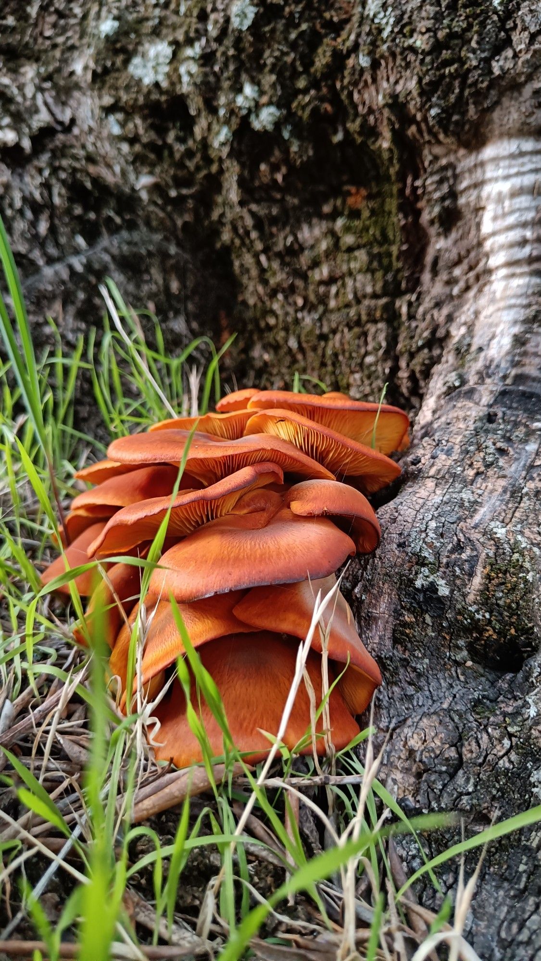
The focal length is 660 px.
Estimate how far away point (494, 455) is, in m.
0.314
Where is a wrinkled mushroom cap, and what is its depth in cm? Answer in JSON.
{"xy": [214, 454], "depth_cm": 27.3}
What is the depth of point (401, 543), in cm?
29.7
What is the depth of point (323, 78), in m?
0.365
